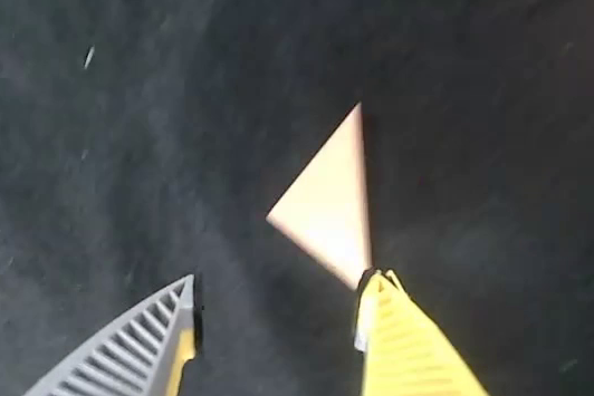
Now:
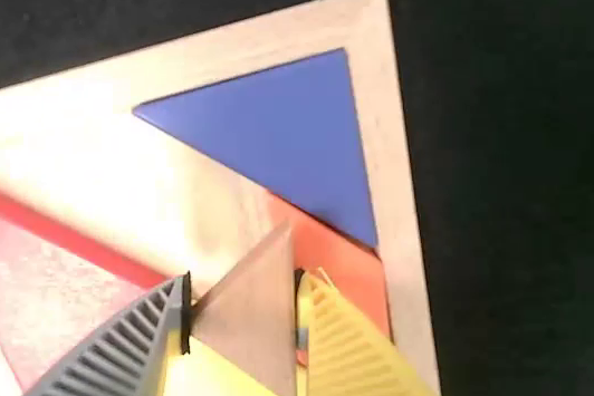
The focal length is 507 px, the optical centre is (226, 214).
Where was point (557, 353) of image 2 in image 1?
out of view
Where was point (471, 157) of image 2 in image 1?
out of view
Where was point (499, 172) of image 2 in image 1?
out of view
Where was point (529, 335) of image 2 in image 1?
out of view
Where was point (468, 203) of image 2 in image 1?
out of view
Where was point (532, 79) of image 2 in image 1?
out of view
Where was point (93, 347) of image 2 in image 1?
on the gripper
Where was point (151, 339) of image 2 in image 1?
on the gripper
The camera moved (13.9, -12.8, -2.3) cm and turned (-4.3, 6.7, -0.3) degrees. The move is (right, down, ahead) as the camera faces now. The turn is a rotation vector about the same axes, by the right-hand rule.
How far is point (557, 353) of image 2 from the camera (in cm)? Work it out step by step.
Match in image 1: out of view, so can't triangulate
Estimated depth ≈ 13.8 cm
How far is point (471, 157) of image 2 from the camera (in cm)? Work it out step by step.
Match in image 1: out of view, so can't triangulate
Estimated depth ≈ 11.7 cm
